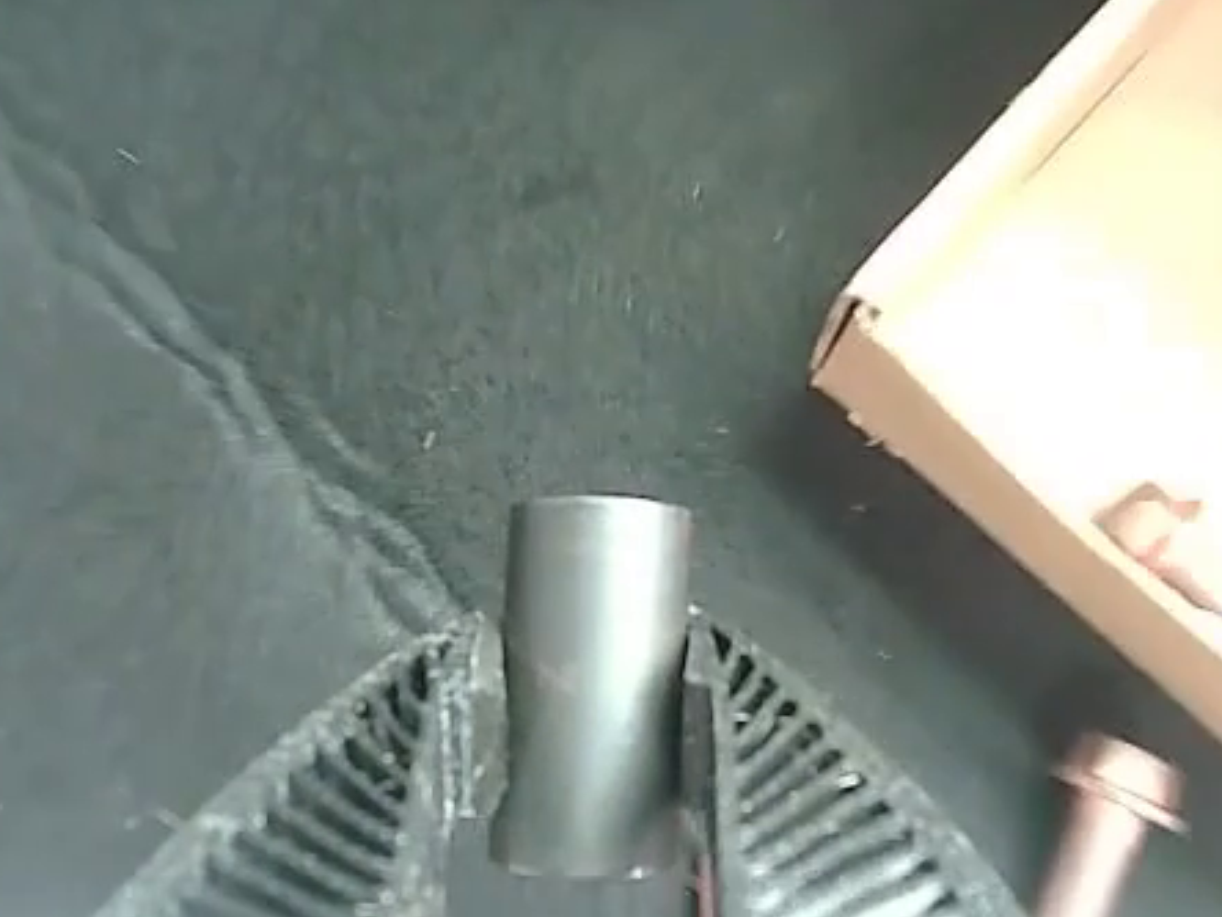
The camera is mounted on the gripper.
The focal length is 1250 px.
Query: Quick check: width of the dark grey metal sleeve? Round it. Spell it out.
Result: two centimetres
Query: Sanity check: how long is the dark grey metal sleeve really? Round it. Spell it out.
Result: four centimetres
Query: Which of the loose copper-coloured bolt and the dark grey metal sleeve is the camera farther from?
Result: the loose copper-coloured bolt
